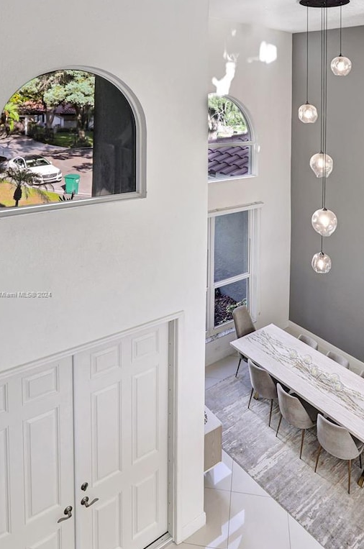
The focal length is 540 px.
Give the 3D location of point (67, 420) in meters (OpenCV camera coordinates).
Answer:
(-0.81, 1.03, 3.77)

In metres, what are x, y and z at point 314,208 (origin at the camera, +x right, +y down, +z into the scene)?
(1.92, -0.96, 7.84)

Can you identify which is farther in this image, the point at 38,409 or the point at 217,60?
the point at 217,60

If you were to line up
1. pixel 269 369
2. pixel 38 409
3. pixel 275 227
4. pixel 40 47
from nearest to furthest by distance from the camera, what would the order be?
pixel 40 47
pixel 38 409
pixel 269 369
pixel 275 227

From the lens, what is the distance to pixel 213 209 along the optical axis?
24.0ft

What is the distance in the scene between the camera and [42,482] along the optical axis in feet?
12.1

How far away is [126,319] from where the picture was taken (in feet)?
12.4

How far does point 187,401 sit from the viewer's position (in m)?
4.35

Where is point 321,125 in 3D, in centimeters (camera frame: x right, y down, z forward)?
(192, -204, 744)

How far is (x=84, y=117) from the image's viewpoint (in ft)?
11.2

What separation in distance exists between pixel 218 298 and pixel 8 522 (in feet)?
15.7

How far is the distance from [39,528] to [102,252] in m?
2.00

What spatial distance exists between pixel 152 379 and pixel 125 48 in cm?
238

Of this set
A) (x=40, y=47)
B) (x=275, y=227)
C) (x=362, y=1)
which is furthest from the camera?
(x=275, y=227)

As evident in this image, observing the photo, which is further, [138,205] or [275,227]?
[275,227]

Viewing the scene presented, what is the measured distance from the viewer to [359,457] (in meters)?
5.89

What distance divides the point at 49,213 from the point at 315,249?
5.42m

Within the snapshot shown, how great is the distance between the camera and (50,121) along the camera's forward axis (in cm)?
329

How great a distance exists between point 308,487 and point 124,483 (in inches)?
87.5

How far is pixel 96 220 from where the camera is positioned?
347 centimetres

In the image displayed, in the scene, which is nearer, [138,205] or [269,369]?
[138,205]

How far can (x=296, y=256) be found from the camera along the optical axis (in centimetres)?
831

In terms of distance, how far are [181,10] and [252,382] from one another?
14.1 ft
